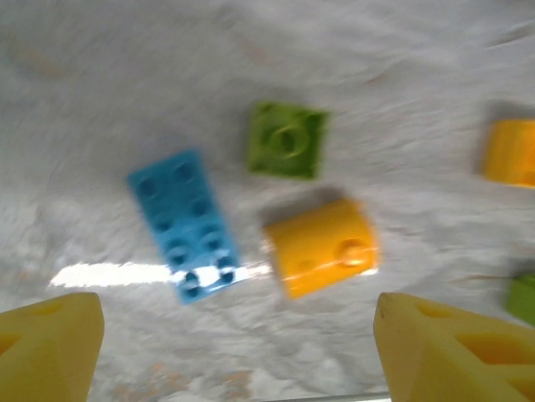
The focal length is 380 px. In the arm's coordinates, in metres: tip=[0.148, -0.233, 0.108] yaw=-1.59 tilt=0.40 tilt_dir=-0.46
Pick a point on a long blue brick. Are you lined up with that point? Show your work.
Long blue brick: at (185, 225)
Going straight down, the gripper lands at: (209, 239)
Offset right in the picture ~ -0.010 m
Offset up in the picture ~ 0.007 m
Picture right, in the arm's axes = (cos(yaw), sin(yaw)) = (cos(-1.59), sin(-1.59)) = (-0.019, -1.000)
Picture up, in the arm's axes = (-sin(yaw), cos(yaw)) = (1.000, -0.019)
Move = offset right * picture right + offset up * picture up = -0.010 * (-0.019, -1.000) + 0.007 * (1.000, -0.019) = (0.007, 0.010) m
New position = tip + move = (0.148, -0.233) + (0.007, 0.010) = (0.155, -0.223) m
Distance to move = sqrt(0.007**2 + 0.010**2) = 0.012 m
Lined up (within 0.02 m)? 0.012 < 0.02, so yes
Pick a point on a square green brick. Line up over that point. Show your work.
Square green brick: at (286, 139)
Going straight down, the gripper lands at: (209, 239)
Offset right in the picture ~ 0.034 m
Offset up in the picture ~ 0.043 m
Picture right, in the arm's axes = (cos(yaw), sin(yaw)) = (cos(-1.59), sin(-1.59)) = (-0.019, -1.000)
Picture up, in the arm's axes = (-sin(yaw), cos(yaw)) = (1.000, -0.019)
Move = offset right * picture right + offset up * picture up = 0.034 * (-0.019, -1.000) + 0.043 * (1.000, -0.019) = (0.042, -0.035) m
New position = tip + move = (0.148, -0.233) + (0.042, -0.035) = (0.190, -0.268) m
Distance to move = sqrt(0.042**2 + (-0.035)**2) = 0.055 m
Already lined up (within 0.02 m)? 0.055 >= 0.02, so no
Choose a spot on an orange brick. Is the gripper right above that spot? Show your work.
Orange brick: at (320, 246)
Going straight down, the gripper lands at: (209, 239)
Offset right in the picture ~ 0.048 m
Offset up in the picture ~ -0.003 m
Picture right, in the arm's axes = (cos(yaw), sin(yaw)) = (cos(-1.59), sin(-1.59)) = (-0.019, -1.000)
Picture up, in the arm's axes = (-sin(yaw), cos(yaw)) = (1.000, -0.019)
Move = offset right * picture right + offset up * picture up = 0.048 * (-0.019, -1.000) + (-0.003) * (1.000, -0.019) = (-0.004, -0.048) m
New position = tip + move = (0.148, -0.233) + (-0.004, -0.048) = (0.144, -0.281) m
Distance to move = sqrt((-0.004)**2 + (-0.048)**2) = 0.048 m
Lined up (within 0.02 m)? 0.048 >= 0.02, so no
